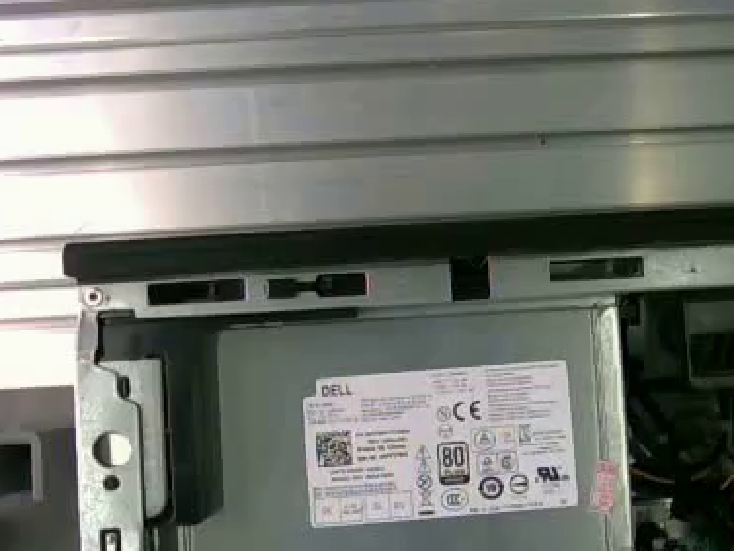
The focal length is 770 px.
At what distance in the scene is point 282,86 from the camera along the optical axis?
1.296 ft

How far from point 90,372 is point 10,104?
9.46 inches

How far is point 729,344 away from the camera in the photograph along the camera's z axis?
0.225 metres

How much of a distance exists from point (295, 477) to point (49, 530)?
8.21 inches

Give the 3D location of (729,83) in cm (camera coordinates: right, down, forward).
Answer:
(18.4, -9.7, 39.3)

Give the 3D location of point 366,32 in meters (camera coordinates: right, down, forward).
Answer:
(0.000, -0.121, 0.398)

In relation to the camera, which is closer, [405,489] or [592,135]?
[405,489]

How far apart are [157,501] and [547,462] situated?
0.359 feet

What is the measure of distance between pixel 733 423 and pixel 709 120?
152 millimetres

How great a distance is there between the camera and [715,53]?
1.295 ft

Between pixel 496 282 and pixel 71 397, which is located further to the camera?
pixel 71 397

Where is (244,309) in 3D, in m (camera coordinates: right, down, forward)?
(-0.033, 0.010, 0.214)

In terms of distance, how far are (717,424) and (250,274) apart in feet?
0.827

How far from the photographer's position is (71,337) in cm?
38.2

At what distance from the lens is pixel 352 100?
15.51 inches

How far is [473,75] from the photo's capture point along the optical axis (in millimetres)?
395

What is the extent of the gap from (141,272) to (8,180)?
21.6 cm

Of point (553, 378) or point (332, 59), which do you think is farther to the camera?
point (332, 59)

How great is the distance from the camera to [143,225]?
38.8cm

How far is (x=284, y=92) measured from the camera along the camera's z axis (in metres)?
0.395

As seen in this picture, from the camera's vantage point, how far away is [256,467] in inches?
8.59
